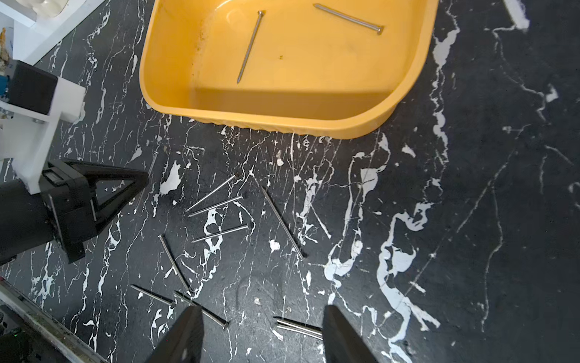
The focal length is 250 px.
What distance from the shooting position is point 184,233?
10.73 inches

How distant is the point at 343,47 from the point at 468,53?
94 mm

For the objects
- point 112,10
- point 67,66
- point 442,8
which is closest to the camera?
point 442,8

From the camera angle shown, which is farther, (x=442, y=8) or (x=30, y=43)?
(x=30, y=43)

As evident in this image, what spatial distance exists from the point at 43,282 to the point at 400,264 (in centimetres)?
50.0

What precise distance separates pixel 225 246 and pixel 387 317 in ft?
0.503

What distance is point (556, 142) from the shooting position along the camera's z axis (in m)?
0.184

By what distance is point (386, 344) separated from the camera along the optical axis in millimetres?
200

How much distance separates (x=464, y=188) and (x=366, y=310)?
0.368ft

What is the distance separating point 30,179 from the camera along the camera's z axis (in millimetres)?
179

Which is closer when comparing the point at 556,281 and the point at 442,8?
the point at 556,281

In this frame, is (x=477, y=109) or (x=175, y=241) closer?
(x=477, y=109)

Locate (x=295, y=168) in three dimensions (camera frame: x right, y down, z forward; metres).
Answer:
(0.003, -0.011, 0.239)

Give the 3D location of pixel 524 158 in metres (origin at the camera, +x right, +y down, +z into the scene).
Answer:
(0.157, -0.015, 0.188)

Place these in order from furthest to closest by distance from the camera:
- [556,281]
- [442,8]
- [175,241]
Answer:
[175,241] > [442,8] > [556,281]

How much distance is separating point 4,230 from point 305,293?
0.251m

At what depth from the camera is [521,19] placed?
19.7cm

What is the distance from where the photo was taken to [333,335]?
0.291 feet

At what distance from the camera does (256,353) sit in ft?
0.756

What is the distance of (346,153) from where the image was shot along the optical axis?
0.225 metres

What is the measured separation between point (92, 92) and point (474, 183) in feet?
1.635

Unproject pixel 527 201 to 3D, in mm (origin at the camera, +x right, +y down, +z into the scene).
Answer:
(155, 12, 185)

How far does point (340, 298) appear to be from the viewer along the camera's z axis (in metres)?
0.214
